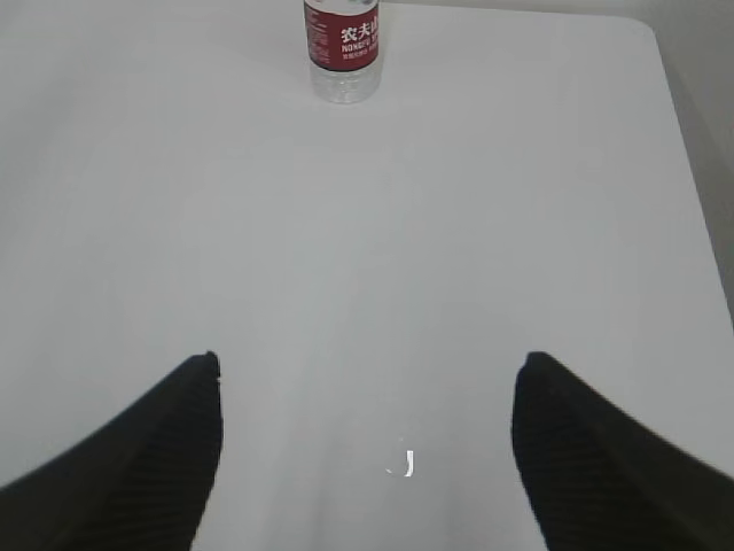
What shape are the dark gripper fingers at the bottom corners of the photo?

They are roughly wedge-shaped, narrowing to blunt tips.

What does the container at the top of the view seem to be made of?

It seems to be made of clear plastic.

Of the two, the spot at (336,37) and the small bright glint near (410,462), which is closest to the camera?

the small bright glint near (410,462)

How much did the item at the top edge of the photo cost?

Can't tell from the photo.

